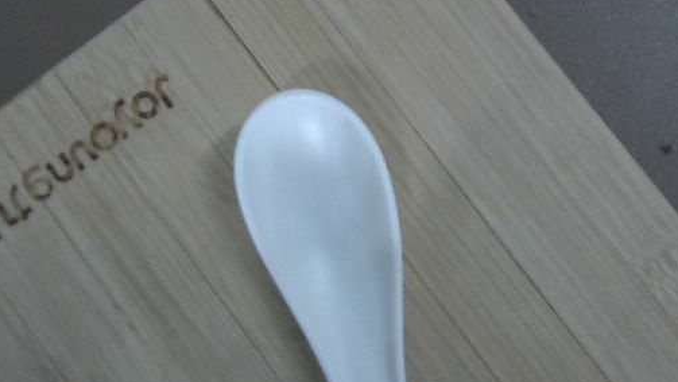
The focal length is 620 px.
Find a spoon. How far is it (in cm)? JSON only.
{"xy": [318, 201], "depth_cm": 15.2}
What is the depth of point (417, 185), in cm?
16.5
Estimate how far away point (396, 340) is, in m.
0.15
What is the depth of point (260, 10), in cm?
16.9
